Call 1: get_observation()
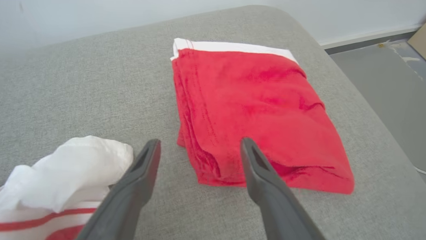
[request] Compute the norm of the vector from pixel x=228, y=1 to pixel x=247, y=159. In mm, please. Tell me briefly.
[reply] distance from pixel x=228, y=1 to pixel x=247, y=159 is roughly 492 mm
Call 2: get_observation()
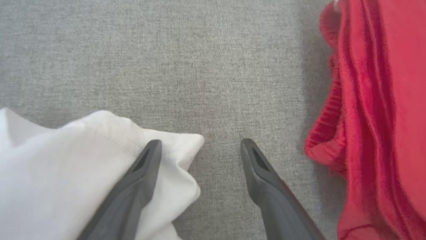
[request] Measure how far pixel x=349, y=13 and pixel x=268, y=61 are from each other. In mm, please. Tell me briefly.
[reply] From pixel x=349, y=13 to pixel x=268, y=61 it is 44 mm.
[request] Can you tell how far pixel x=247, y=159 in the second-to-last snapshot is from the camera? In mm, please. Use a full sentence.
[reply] Measured from the camera, pixel x=247, y=159 in the second-to-last snapshot is 96 mm away.
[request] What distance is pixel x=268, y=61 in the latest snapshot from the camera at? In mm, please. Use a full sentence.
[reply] The camera sees pixel x=268, y=61 in the latest snapshot at a depth of 125 mm.
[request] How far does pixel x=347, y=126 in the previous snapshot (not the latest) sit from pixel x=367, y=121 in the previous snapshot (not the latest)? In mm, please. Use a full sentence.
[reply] distance from pixel x=367, y=121 in the previous snapshot (not the latest) to pixel x=347, y=126 in the previous snapshot (not the latest) is roughly 35 mm
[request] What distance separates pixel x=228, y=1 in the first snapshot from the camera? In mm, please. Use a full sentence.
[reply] The distance between the lens and pixel x=228, y=1 in the first snapshot is 489 mm.
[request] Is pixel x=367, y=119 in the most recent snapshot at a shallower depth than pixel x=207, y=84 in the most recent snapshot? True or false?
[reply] true
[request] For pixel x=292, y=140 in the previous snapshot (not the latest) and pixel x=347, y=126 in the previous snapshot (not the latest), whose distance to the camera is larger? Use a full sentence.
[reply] Between pixel x=347, y=126 in the previous snapshot (not the latest) and pixel x=292, y=140 in the previous snapshot (not the latest), the one that lies farther from the camera is pixel x=347, y=126 in the previous snapshot (not the latest).
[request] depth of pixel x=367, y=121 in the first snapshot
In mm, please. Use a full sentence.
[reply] Pixel x=367, y=121 in the first snapshot lies at roughly 258 mm from the camera.
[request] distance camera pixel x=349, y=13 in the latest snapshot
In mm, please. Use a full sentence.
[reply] The range from the camera to pixel x=349, y=13 in the latest snapshot is 95 mm.
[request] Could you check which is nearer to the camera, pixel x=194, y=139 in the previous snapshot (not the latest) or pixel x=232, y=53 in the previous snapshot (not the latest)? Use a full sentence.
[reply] Of pixel x=232, y=53 in the previous snapshot (not the latest) and pixel x=194, y=139 in the previous snapshot (not the latest), the one nearer the lens is pixel x=194, y=139 in the previous snapshot (not the latest).
